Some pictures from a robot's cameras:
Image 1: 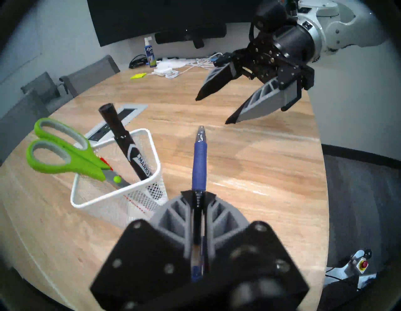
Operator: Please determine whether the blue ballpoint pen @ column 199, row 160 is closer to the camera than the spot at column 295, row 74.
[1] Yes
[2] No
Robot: 1
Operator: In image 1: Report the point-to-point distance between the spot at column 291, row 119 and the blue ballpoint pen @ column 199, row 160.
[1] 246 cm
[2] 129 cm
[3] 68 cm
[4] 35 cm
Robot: 4
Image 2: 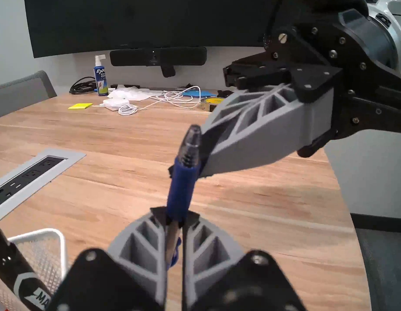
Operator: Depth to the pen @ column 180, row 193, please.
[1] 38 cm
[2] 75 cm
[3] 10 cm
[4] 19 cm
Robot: 3
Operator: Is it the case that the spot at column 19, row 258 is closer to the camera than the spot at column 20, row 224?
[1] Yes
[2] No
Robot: 1
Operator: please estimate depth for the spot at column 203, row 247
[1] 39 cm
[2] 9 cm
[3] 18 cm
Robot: 2
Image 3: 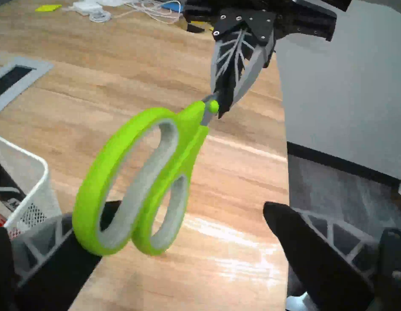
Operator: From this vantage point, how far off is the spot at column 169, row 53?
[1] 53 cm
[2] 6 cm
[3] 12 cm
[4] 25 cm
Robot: 1
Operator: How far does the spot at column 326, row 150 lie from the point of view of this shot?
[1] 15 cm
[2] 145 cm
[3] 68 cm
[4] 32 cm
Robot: 2
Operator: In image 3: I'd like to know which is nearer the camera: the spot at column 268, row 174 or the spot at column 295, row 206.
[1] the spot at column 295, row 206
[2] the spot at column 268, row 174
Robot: 2
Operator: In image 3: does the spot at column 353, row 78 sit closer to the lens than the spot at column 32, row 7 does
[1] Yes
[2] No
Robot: 2
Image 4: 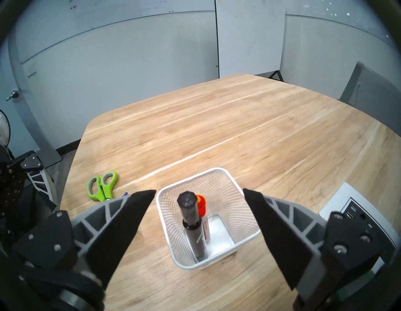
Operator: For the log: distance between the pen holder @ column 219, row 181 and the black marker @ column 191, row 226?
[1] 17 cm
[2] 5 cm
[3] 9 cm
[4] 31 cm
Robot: 3
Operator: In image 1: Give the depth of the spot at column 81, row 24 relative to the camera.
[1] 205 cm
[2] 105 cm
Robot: 2
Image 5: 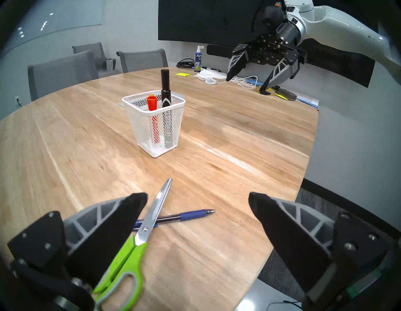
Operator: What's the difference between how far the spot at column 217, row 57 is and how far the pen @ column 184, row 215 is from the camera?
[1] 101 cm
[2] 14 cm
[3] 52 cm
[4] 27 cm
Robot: 1
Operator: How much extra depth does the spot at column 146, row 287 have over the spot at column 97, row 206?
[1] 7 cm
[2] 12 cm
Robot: 1
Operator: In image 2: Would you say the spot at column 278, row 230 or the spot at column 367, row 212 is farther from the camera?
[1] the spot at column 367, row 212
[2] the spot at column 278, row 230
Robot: 1
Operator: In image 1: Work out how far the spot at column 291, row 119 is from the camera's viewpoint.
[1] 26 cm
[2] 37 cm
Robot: 2
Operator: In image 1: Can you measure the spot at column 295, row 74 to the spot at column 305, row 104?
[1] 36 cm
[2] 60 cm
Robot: 1
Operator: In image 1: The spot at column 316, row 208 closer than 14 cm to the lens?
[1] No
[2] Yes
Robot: 1
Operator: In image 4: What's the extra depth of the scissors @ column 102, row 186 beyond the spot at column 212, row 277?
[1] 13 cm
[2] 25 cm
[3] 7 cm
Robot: 1
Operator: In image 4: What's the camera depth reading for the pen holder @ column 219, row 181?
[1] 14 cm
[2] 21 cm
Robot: 2
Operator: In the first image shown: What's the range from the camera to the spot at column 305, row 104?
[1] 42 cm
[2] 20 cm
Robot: 1
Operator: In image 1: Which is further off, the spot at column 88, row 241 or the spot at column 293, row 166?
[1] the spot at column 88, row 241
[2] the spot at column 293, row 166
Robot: 2
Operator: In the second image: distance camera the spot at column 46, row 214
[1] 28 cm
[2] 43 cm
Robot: 1
